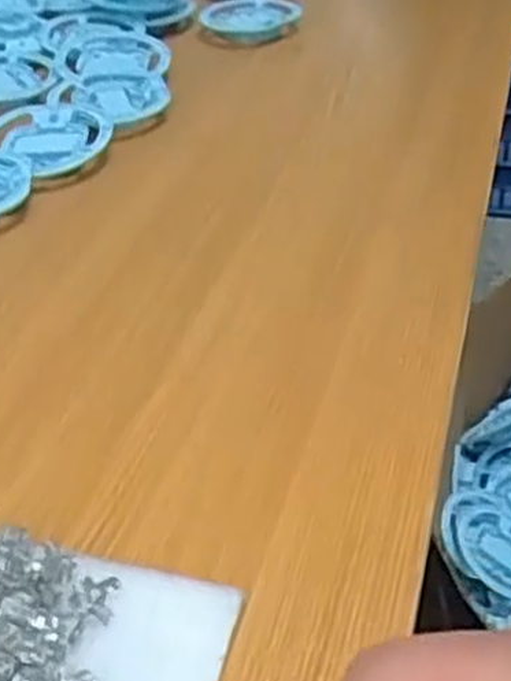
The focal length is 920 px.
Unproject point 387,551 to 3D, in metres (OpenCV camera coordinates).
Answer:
(0.056, 0.090, 0.398)

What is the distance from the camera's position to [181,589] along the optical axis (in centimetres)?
37.7

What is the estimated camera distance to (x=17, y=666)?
346 millimetres

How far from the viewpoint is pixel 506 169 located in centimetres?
205.1

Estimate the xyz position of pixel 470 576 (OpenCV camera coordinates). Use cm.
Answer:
(22.4, 24.5, 97.2)

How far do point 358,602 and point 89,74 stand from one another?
61.3 cm

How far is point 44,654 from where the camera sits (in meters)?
0.350

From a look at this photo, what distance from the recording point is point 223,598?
0.374m

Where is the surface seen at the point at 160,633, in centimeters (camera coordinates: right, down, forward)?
(-3.7, 11.3, 36.3)

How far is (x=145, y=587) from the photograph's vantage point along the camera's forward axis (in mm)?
378

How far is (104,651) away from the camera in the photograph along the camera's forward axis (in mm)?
356

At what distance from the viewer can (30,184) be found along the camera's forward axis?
0.673 metres

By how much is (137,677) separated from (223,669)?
32 mm

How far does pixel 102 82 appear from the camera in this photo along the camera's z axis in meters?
0.828

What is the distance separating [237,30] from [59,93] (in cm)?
23.2
